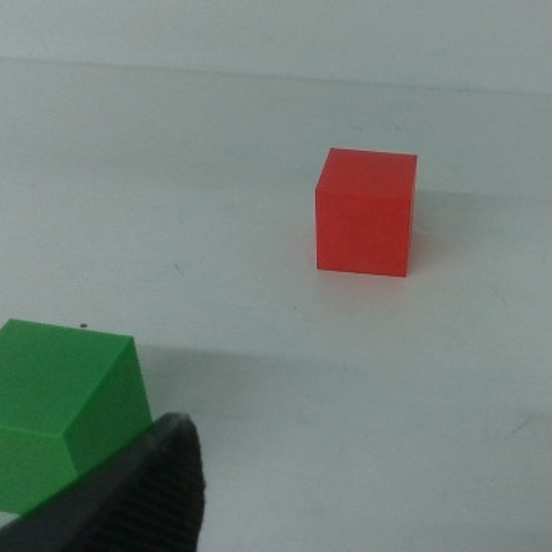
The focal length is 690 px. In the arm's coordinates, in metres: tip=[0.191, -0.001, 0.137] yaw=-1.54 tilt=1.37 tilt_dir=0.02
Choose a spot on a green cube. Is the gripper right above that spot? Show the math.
Green cube: at (37, 411)
Spot straight below the gripper: below the picture
Error right in the picture ≈ -0.117 m
Error up in the picture ≈ 0.090 m
Picture right, in the arm's axes = (cos(yaw), sin(yaw)) = (cos(-1.54), sin(-1.54)) = (0.031, -1.000)
Picture up, in the arm's axes = (-sin(yaw), cos(yaw)) = (1.000, 0.031)
Move = error right × picture right + error up × picture up = -0.117 × (0.031, -1.000) + 0.090 × (1.000, 0.031) = (0.086, 0.120) m
New position = tip + move = (0.191, -0.001) + (0.086, 0.120) = (0.277, 0.119) m
Distance to move = √(0.086² + 0.120²) = 0.148 m
Lined up (within 0.02 m)? 0.148 ≥ 0.02, so no
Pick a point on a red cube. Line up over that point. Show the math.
Red cube: at (365, 211)
Spot straight below the gripper: below the picture
Error right in the picture ≈ -0.011 m
Error up in the picture ≈ 0.238 m
Picture right, in the arm's axes = (cos(yaw), sin(yaw)) = (cos(-1.54), sin(-1.54)) = (0.031, -1.000)
Picture up, in the arm's axes = (-sin(yaw), cos(yaw)) = (1.000, 0.031)
Move = error right × picture right + error up × picture up = -0.011 × (0.031, -1.000) + 0.238 × (1.000, 0.031) = (0.238, 0.018) m
New position = tip + move = (0.191, -0.001) + (0.238, 0.018) = (0.429, 0.017) m
Distance to move = √(0.238² + 0.018²) = 0.239 m
Lined up already (within 0.02 m)? 0.239 ≥ 0.02, so no
